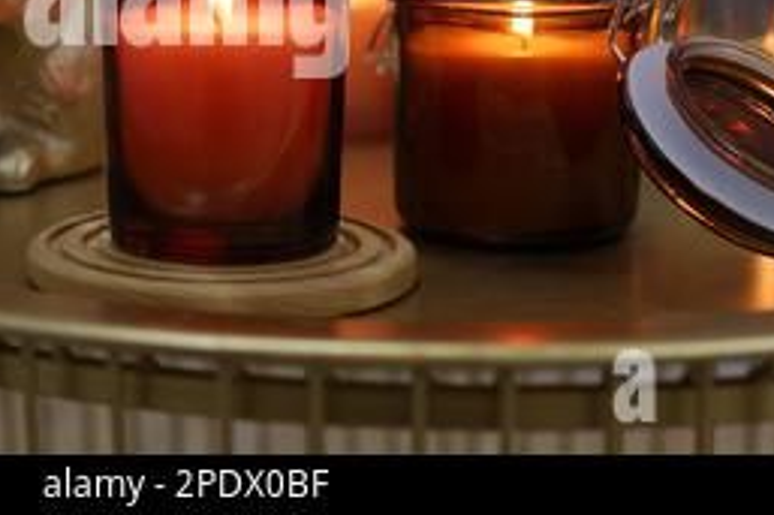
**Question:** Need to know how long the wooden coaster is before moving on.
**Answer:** I'd guess 4.6 in.

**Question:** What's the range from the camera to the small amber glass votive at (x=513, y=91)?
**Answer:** Looks like 33.7 in.

